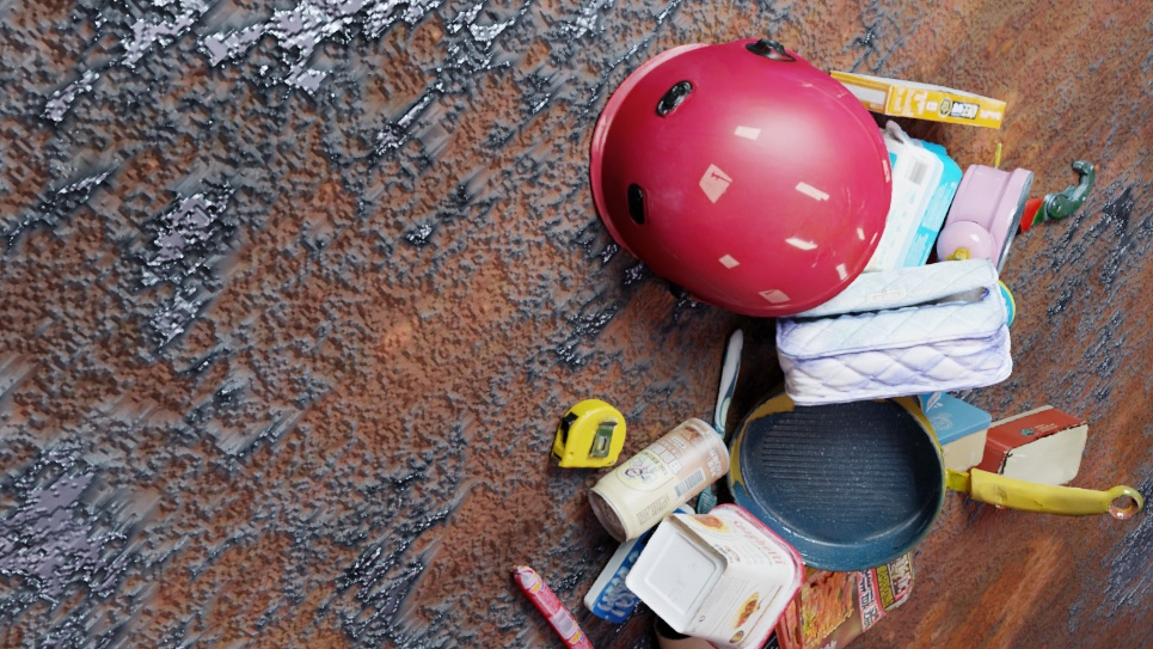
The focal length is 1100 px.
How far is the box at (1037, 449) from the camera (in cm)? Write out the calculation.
Opposite edges: (987, 429), (1083, 456)
Real span ≈ 11.9 cm
Span in pixels = sqrt((1083 - 987)^2 + (456 - 429)^2) = 100 px
Distance = focal length * real span / span in pixels = 1100 * 11.9 / 100 = 130.9 cm
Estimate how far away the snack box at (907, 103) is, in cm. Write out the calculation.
Opposite edges: (836, 80), (1005, 103)
Real span ≈ 14.6 cm
Span in pixels = sqrt((1005 - 836)^2 + (103 - 80)^2) = 171 px
Distance = focal length * real span / span in pixels = 1100 * 14.6 / 171 = 93.9 cm
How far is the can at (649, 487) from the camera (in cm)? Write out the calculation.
Opposite edges: (598, 520), (721, 436)
Real span ≈ 12.7 cm
Span in pixels = sqrt((721 - 598)^2 + (520 - 436)^2) = 149 px
Distance = focal length * real span / span in pixels = 1100 * 12.7 / 149 = 93.8 cm
